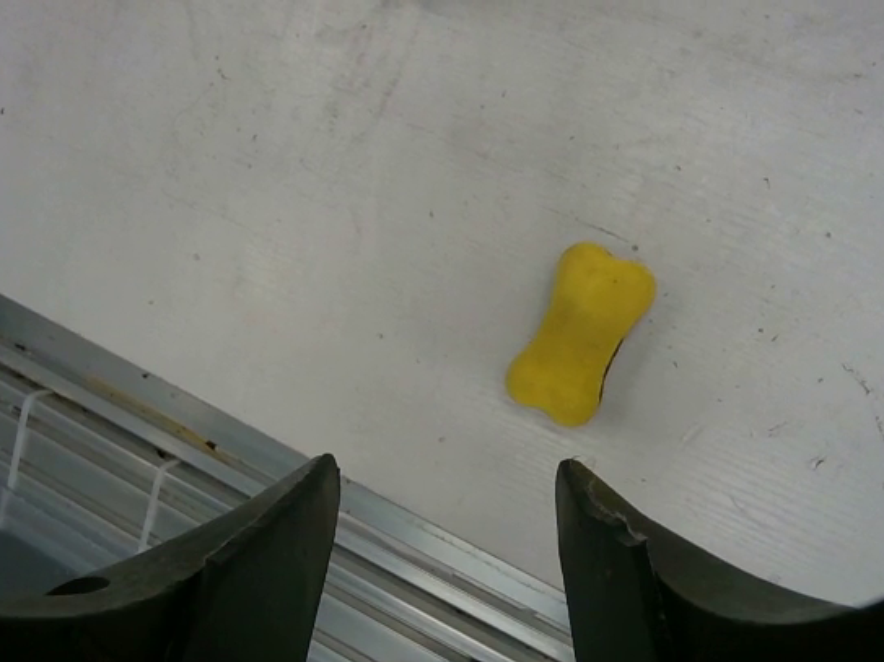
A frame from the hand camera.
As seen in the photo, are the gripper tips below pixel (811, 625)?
no
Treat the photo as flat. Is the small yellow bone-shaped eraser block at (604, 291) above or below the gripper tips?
above
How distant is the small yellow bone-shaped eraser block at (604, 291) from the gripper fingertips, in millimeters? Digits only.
135
